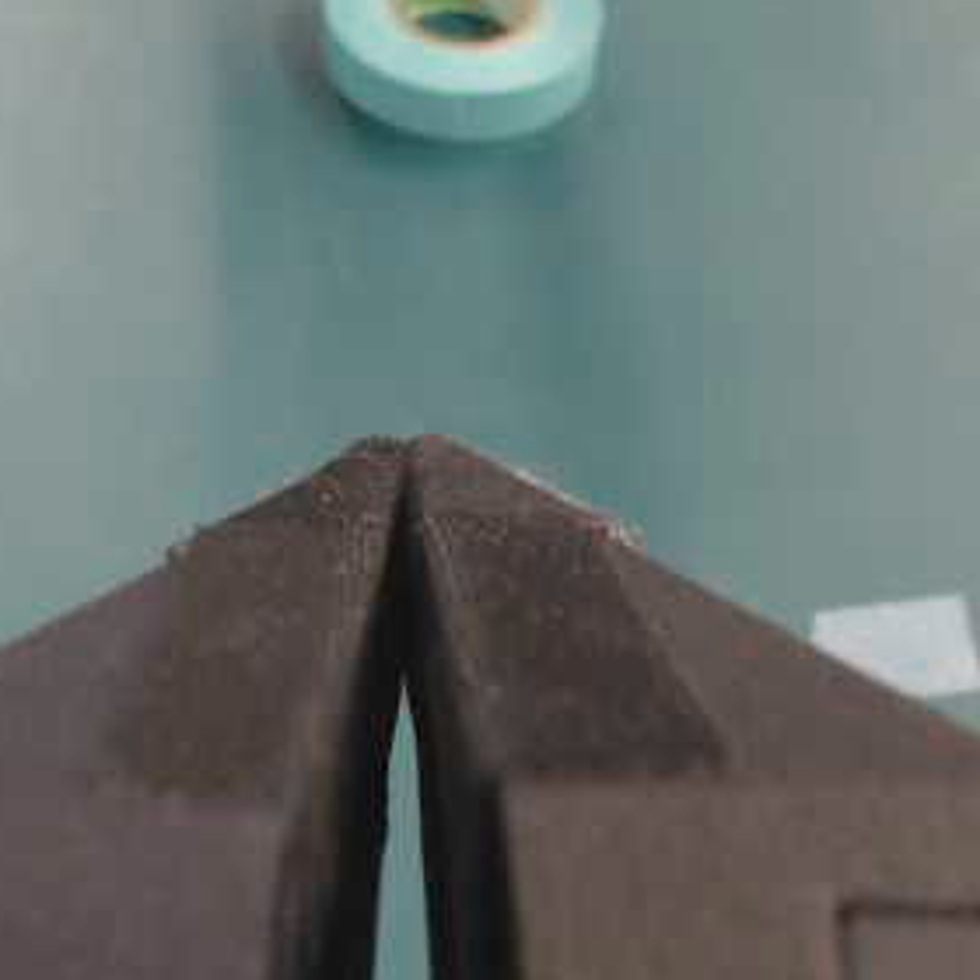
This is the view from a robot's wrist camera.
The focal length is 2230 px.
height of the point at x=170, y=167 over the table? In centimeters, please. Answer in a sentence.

It's 0.0 cm up.

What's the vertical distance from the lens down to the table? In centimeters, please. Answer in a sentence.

The camera is at 26.5 cm.

